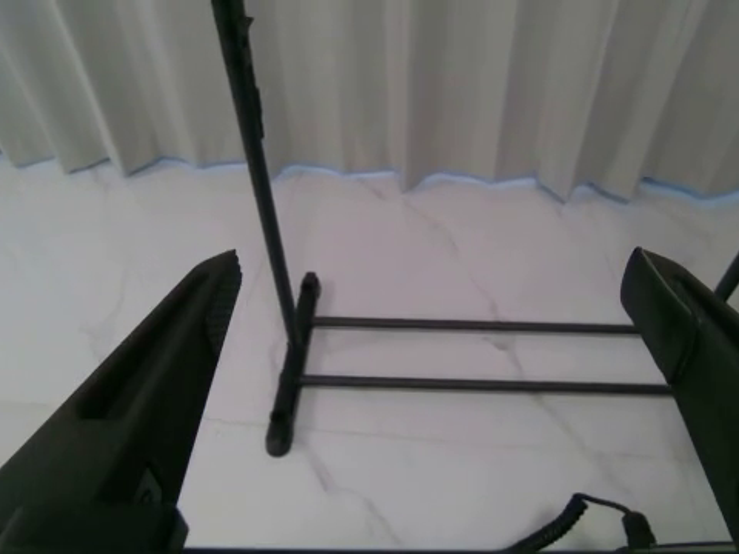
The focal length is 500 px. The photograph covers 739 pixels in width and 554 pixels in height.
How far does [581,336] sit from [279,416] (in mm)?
598

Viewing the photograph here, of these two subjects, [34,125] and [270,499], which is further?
[34,125]

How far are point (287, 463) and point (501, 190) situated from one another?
0.922 meters

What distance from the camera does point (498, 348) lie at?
3.151 ft

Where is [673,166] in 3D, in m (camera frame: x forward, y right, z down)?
(1.290, 0.818, -0.296)

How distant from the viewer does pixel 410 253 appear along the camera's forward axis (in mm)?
1172

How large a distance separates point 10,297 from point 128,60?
653 millimetres

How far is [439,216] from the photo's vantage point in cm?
127.7

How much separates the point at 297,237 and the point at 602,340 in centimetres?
72.1

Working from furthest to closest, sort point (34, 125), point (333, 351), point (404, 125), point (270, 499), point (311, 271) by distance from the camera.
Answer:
point (34, 125) → point (404, 125) → point (311, 271) → point (333, 351) → point (270, 499)

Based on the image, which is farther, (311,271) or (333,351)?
(311,271)

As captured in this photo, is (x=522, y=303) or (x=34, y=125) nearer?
(x=522, y=303)

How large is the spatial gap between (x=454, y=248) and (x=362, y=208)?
0.278 meters

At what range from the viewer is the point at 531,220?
126.0 centimetres

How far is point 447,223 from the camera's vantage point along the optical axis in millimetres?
1255

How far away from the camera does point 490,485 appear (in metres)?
0.763

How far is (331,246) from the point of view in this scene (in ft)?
3.925

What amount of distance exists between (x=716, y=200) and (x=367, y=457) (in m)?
1.181

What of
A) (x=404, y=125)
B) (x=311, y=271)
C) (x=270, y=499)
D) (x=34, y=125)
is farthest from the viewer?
(x=34, y=125)

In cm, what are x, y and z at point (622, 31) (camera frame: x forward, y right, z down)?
(106.3, 55.9, -54.2)

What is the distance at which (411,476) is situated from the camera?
778 millimetres

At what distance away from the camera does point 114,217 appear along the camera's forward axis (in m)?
1.294

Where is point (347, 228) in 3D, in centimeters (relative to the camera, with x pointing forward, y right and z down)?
(124.5, -5.2, -12.1)
